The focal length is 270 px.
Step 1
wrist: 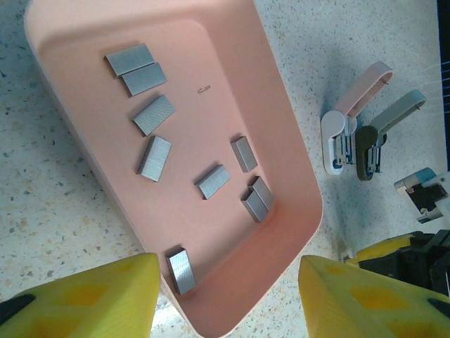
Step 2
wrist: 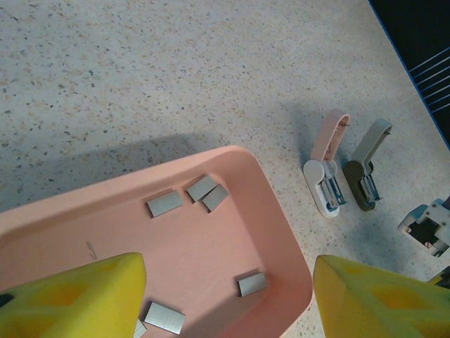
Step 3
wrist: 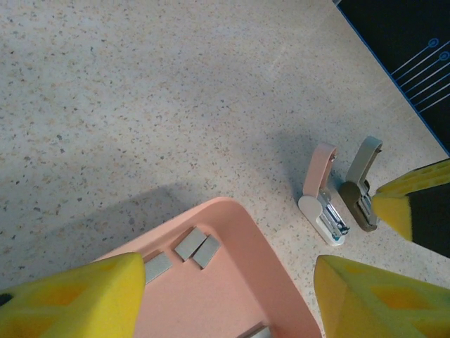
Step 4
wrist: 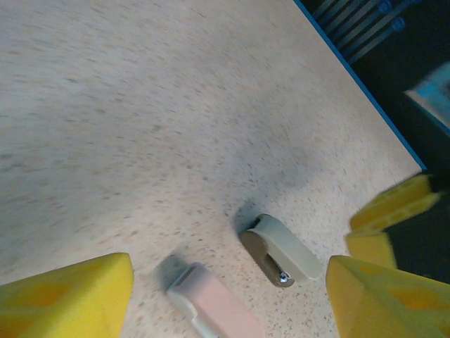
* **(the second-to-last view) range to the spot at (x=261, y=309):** 22 cm
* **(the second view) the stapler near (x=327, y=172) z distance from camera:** 29 cm
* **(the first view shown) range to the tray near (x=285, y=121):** 20 cm
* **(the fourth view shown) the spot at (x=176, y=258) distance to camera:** 21 cm
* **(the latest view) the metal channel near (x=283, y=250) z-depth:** 22 cm
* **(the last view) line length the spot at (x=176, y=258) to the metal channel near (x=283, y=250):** 8 cm
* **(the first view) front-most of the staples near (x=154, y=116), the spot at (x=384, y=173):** The staples near (x=154, y=116)
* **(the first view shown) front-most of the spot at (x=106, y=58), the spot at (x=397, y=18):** The spot at (x=106, y=58)
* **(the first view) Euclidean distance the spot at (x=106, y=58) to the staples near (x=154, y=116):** 4 cm
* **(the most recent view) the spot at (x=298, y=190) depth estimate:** 30 cm
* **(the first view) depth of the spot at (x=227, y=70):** 21 cm
